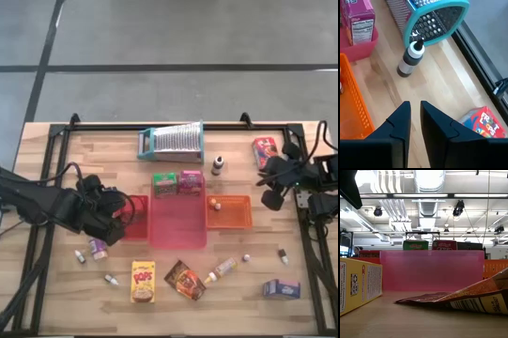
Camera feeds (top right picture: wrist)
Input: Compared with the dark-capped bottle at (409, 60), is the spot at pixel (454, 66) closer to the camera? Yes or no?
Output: No.
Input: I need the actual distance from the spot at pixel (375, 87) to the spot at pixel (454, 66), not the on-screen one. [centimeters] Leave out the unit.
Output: 21.1
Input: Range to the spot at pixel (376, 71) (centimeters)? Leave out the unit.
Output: 32.1
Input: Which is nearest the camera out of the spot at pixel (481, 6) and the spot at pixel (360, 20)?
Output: spot at pixel (360, 20)
